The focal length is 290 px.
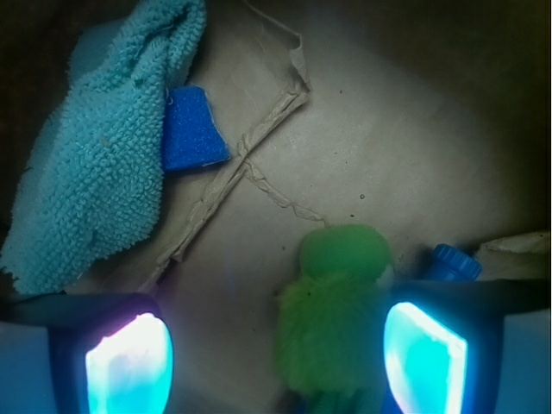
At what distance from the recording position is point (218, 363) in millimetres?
129

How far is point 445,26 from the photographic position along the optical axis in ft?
0.32

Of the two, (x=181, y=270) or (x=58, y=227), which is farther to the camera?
(x=181, y=270)

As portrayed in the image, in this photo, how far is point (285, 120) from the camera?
0.12 metres

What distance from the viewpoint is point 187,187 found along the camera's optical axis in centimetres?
12.4

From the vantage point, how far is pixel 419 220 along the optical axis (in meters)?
0.12

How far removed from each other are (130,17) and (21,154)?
0.284ft

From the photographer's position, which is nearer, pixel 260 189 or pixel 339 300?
pixel 339 300

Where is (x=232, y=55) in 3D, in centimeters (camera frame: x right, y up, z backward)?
(-1.2, 6.4, -11.7)

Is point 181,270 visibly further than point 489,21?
Yes

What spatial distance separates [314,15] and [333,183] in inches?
2.73

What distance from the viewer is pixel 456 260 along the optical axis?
0.10m

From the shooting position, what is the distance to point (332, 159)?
0.400ft

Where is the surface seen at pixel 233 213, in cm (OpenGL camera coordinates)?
(-1.3, -0.1, -12.6)

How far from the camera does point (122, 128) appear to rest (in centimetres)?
8.5

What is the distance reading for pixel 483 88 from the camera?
4.04 inches

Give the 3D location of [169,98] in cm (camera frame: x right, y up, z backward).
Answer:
(-3.3, 4.0, -10.0)

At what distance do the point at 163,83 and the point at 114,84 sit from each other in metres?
0.01

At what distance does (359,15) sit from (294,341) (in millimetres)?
124

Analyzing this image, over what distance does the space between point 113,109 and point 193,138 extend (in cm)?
2.8

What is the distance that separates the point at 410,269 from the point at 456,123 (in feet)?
0.21
